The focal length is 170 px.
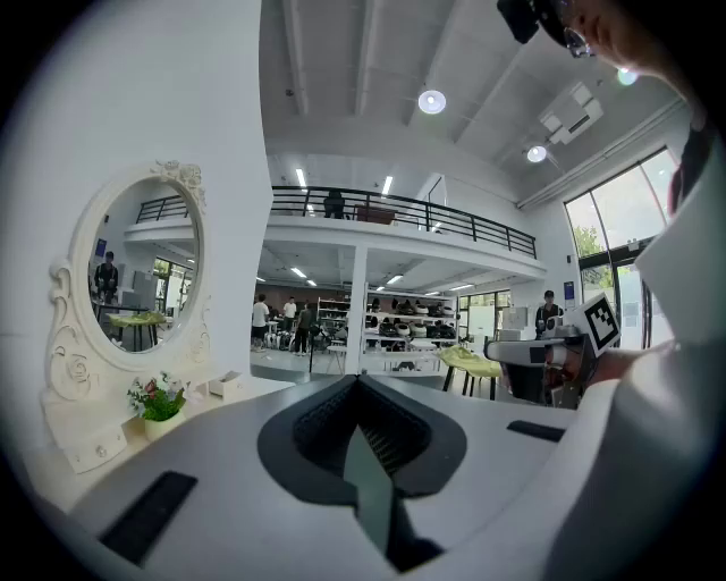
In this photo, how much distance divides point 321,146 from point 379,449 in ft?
16.305

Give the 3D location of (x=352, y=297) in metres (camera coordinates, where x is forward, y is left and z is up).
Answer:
(2.914, 0.142, -0.119)

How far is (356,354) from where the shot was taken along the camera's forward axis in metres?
2.827

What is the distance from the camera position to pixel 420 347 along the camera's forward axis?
3.414 meters

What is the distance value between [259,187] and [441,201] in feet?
14.557

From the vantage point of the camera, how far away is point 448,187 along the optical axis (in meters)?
3.800

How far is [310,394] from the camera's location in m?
0.073

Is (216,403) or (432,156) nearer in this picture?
(216,403)

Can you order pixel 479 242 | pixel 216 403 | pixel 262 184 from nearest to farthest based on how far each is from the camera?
pixel 216 403
pixel 262 184
pixel 479 242

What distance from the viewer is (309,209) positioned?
10.370 ft

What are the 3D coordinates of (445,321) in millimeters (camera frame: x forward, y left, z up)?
(3256, -1732, -630)

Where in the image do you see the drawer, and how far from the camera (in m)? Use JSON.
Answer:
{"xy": [225, 385], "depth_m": 0.530}

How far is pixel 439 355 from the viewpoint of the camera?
176.9 centimetres

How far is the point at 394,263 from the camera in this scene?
13.738 feet

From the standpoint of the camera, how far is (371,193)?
3359mm

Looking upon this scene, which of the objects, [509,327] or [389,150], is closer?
[389,150]

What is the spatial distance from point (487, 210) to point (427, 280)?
2.691m

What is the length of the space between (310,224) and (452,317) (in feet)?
10.726
